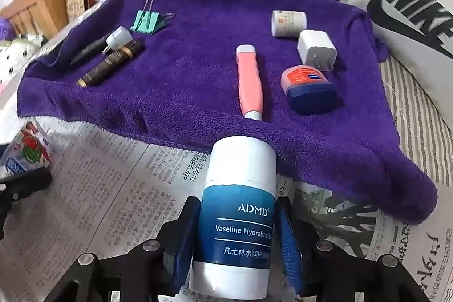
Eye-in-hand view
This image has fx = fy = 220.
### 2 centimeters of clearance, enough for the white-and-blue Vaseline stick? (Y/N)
N

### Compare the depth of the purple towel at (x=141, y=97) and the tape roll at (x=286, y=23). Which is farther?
The tape roll, it's more distant.

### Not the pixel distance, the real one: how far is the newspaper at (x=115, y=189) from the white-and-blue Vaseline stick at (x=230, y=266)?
Estimated: 9.5 centimeters.

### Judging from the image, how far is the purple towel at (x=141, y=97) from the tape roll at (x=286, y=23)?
I'd say 15.2 centimeters.

